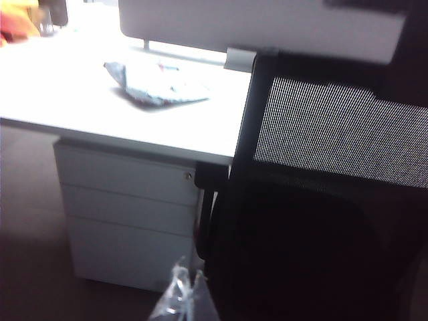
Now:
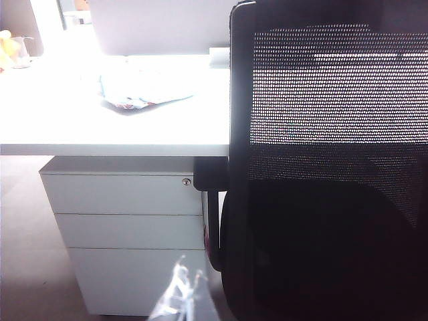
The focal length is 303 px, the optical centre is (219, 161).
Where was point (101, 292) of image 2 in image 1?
[91, 259]
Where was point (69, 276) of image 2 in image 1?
[61, 238]
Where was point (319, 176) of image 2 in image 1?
[308, 197]
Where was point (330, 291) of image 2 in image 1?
[299, 294]
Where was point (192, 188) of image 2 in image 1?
[191, 183]
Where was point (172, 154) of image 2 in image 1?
[182, 154]
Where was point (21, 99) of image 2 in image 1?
[44, 72]
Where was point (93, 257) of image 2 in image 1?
[90, 227]
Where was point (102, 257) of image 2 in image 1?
[98, 229]
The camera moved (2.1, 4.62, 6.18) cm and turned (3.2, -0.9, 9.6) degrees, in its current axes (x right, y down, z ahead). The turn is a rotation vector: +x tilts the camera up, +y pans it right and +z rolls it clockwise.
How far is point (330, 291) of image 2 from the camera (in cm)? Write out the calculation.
Match in image 1: (299, 294)
Lens distortion: small
With the camera's turn undone = (299, 294) rotated by (-3.2, 0.9, -9.6) degrees = (329, 299)
Shift in y = 299 − 291 = 8 px, too small to triangulate
Depth ≈ 65.5 cm
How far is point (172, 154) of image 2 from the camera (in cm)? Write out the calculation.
Match in image 1: (182, 154)
Lens distortion: small
With the camera's turn undone = (182, 154) rotated by (-3.2, 0.9, -9.6) degrees = (188, 177)
Shift in y = 177 − 154 = 23 px
Pixels from centre = 177 − 161 = 16 px
Depth = (focal length × move down − pixels from centre × move ahead) / shift = (303 × 4.62 − 16 × 6.18) / 23 = (1399.86 − 98.88) / 23 = 1300.98 / 23 = 56.6 cm
